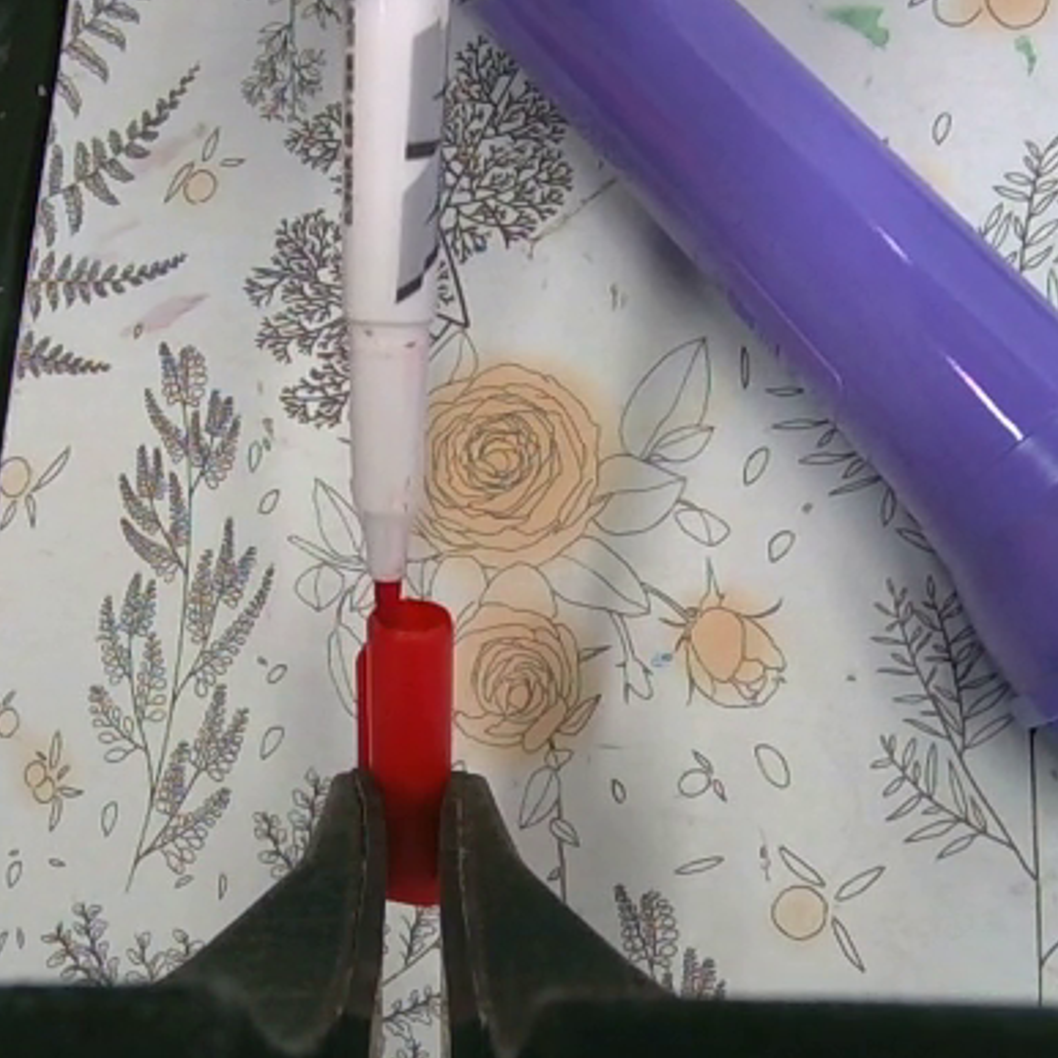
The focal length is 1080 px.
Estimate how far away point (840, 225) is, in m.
0.16
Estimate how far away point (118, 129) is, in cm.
23.2
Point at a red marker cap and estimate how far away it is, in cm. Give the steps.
Position in the image: (408, 657)
Opposite edges: (404, 600), (404, 900)
Apparent size = 900 − 600 = 300 px
Actual size ≈ 4.0 cm
Depth = focal length × actual size ÷ apparent size = 1080 × 4.0 ÷ 300 = 14.4 cm
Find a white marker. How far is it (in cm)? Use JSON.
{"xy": [395, 64], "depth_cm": 9.9}
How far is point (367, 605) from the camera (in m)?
0.21
